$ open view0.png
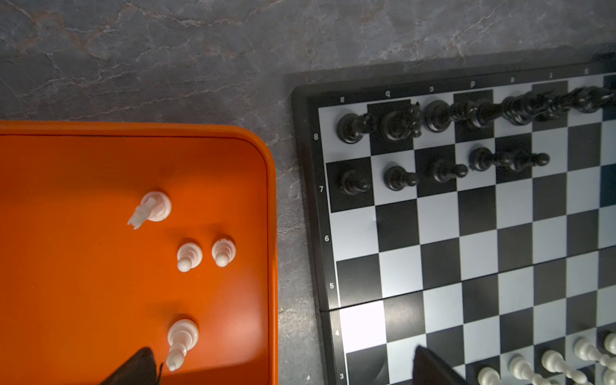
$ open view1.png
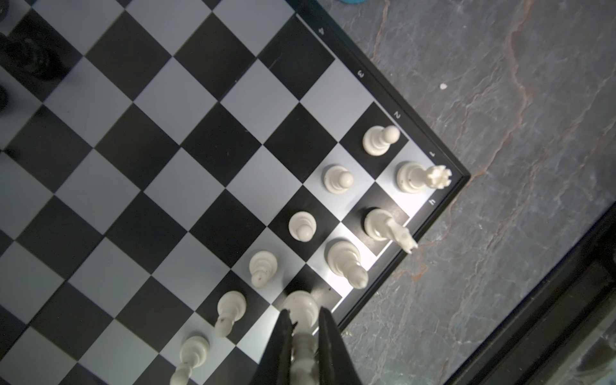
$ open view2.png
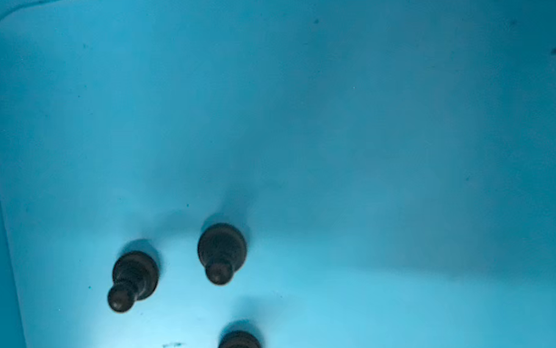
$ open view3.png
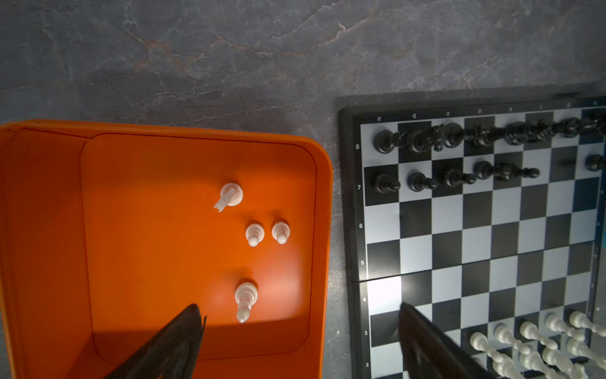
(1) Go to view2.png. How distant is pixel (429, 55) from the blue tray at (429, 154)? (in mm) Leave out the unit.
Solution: 26
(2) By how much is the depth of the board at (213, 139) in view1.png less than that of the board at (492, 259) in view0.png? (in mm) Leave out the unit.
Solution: 97
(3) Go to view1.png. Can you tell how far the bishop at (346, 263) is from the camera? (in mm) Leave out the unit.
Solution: 112
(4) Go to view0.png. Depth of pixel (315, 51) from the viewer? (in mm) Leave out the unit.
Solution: 192
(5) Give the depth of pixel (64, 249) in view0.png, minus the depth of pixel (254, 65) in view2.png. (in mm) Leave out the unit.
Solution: 34
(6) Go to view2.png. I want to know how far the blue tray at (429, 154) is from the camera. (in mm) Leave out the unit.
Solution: 134
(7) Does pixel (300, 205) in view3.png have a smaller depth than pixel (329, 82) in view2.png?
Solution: Nope
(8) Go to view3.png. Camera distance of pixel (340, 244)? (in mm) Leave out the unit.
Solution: 201
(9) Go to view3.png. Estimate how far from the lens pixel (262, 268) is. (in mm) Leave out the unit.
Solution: 189
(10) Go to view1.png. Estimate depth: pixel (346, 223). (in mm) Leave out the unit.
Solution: 131
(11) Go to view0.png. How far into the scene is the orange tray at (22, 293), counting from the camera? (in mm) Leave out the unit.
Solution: 155
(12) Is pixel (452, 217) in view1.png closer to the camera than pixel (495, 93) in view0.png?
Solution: Yep
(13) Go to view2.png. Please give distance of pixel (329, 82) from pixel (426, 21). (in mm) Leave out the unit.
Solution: 29
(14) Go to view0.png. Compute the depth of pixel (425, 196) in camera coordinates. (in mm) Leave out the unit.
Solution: 201
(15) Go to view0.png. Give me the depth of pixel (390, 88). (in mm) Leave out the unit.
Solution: 189
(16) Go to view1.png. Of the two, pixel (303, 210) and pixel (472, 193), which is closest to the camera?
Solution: pixel (303, 210)
